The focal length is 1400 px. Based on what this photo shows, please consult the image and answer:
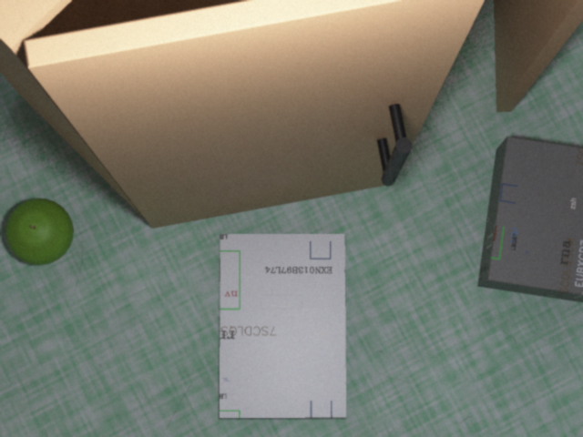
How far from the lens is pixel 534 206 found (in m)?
1.26

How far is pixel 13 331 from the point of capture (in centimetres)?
131.5

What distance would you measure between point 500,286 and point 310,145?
327 millimetres

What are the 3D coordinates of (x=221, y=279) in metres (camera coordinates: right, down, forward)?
(-0.065, 0.057, 1.307)

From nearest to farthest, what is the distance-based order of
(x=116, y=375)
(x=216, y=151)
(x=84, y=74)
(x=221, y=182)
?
(x=84, y=74)
(x=216, y=151)
(x=221, y=182)
(x=116, y=375)

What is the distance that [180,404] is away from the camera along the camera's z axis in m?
1.31

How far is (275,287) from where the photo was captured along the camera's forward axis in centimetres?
130.6

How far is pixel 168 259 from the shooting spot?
1324 mm

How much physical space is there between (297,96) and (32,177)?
535 mm

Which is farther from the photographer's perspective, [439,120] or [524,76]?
[439,120]

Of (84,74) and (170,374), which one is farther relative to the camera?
(170,374)

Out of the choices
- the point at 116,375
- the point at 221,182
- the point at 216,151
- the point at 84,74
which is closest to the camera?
the point at 84,74

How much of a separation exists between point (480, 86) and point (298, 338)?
299mm

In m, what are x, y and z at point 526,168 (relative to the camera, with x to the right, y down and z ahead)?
(0.213, -0.045, 1.267)

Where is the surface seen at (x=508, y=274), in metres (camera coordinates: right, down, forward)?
(0.195, 0.050, 1.255)

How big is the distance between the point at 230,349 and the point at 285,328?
5.5cm

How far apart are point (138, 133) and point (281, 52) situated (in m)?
0.17

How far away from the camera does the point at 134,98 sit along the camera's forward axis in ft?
2.59

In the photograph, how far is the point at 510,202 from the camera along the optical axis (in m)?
1.26

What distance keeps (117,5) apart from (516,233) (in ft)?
1.45

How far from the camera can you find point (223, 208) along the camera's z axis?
127.8cm

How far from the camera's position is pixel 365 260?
1.32 metres
